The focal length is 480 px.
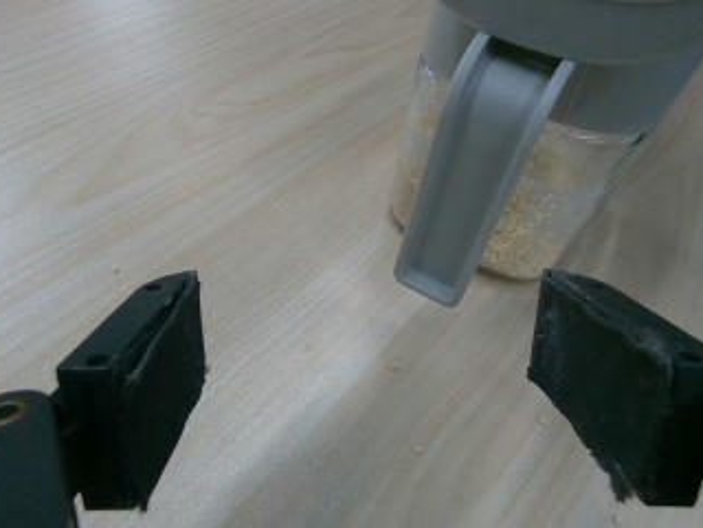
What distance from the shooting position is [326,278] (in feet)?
0.578

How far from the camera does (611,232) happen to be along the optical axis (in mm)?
207

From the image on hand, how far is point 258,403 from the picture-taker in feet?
0.470

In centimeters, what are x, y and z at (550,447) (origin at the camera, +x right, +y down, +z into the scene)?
(5.9, 5.5, 14.4)

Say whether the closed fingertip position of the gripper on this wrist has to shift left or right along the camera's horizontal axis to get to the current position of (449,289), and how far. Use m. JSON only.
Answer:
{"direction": "right", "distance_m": 0.023}

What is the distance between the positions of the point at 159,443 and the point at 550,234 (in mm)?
136

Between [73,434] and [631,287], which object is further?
[631,287]

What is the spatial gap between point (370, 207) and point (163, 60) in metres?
0.156

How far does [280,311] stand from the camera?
16.5cm

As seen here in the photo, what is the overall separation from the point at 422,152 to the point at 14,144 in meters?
0.181

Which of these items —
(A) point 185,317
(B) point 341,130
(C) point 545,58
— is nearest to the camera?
(A) point 185,317

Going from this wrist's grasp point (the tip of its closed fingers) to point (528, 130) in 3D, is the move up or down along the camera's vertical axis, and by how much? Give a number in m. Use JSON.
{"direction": "up", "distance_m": 0.037}

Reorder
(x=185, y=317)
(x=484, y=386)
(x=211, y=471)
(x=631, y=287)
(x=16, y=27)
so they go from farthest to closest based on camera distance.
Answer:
1. (x=16, y=27)
2. (x=631, y=287)
3. (x=484, y=386)
4. (x=211, y=471)
5. (x=185, y=317)

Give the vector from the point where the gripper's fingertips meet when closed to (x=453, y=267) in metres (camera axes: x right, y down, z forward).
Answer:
(0.024, -0.007, 0.022)

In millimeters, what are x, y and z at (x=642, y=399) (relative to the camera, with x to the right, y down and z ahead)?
(42, 19, 70)

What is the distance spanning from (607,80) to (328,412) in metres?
0.115

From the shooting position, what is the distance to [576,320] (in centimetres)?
8.5

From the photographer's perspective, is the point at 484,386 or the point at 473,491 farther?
the point at 484,386

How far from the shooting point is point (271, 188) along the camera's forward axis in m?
0.204

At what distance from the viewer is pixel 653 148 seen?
250 mm

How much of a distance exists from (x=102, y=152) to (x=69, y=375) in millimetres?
177

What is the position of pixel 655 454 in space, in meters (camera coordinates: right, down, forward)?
(0.042, 0.026, 0.068)

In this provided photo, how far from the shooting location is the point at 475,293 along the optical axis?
7.02 inches

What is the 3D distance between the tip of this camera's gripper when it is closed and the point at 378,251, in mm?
74

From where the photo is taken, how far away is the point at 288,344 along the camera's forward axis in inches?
6.19

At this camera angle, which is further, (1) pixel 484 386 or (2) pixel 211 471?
(1) pixel 484 386

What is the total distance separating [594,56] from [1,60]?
11.35 inches
